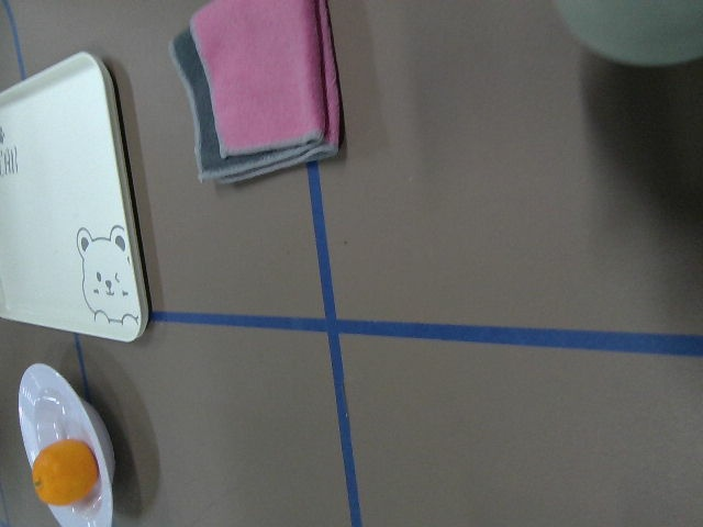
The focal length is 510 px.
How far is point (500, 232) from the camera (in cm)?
27.0
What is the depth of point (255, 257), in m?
0.387
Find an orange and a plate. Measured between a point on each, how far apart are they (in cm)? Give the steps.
Orange: at (64, 471), depth ≈ 57.7 cm
Plate: at (55, 414), depth ≈ 63.3 cm
Gap across the image ≈ 6.5 cm
Depth gap = 63.3 − 57.7 = 5.6 cm
Total distance = √(gap across the image² + depth gap²) = √(6.5² + 5.6²) = 8.6 cm
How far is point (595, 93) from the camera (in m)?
0.231
